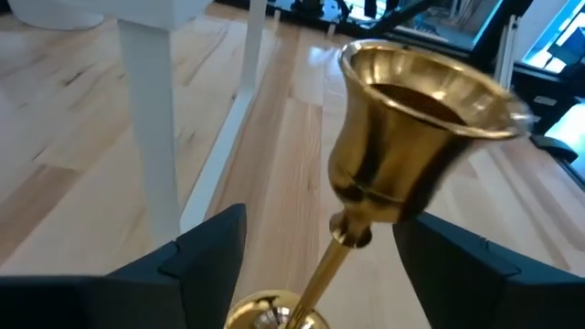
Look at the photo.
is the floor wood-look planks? yes, light wood planks
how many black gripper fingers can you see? There are two black gripper fingers in view.
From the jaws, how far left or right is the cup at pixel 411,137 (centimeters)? Close to 0.9 centimeters to the right.
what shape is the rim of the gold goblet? round
